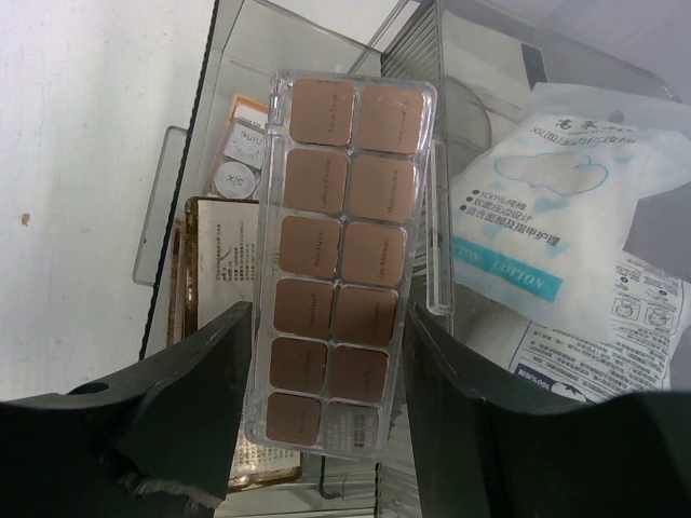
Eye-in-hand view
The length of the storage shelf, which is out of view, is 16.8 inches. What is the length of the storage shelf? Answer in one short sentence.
The storage shelf is 16.8 inches long.

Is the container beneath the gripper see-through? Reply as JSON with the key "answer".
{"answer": "yes"}

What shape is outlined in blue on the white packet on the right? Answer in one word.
Cloud

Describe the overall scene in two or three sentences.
Two black gripper fingers hold a clear palette of brown-toned square pans above a transparent container. Other flat cases with printed labels sit in the container below, and plastic packets with printed text lie to the right. A pale, whitish surface is visible on the left.

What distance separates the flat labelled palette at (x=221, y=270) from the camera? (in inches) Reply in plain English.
That's 7.3 inches.

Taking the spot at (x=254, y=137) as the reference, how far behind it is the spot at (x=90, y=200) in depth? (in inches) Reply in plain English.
Depth difference is 1.3 inches.

